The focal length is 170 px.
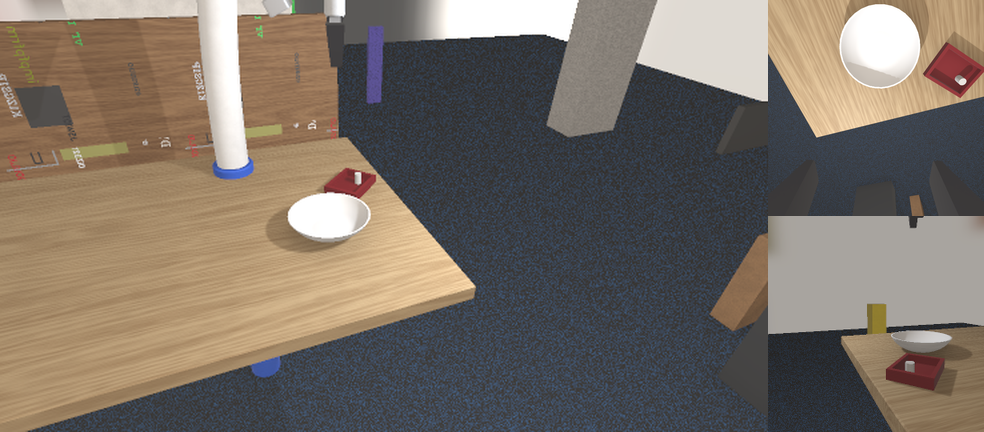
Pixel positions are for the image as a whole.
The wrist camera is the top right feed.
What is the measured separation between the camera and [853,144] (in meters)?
1.375

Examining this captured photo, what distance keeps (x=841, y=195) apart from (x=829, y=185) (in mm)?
169

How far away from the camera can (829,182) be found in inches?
62.88

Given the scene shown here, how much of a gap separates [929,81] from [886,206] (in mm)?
1264

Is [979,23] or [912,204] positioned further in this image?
[912,204]

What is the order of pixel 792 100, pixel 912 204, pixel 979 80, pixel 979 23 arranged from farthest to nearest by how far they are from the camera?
pixel 912 204, pixel 792 100, pixel 979 80, pixel 979 23

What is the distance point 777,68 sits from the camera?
1.284 ft

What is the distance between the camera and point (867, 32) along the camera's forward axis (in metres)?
0.345

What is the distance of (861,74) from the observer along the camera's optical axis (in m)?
0.368

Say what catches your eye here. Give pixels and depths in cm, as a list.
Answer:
- cap (960, 80): 35.9 cm
- tray (952, 68): 37.1 cm
- bowl (880, 46): 35.6 cm

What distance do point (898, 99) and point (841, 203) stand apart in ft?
5.505

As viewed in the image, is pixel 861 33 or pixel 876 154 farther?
pixel 876 154

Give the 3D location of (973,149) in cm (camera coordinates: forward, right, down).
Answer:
(134.8, 75.9, 32.3)

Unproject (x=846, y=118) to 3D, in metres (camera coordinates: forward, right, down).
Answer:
(0.445, -0.077, 0.026)

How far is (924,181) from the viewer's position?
1.538 m

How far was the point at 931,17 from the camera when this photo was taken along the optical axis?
1.087 ft

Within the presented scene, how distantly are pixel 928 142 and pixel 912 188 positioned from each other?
54.6 centimetres

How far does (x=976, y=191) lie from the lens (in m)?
1.567
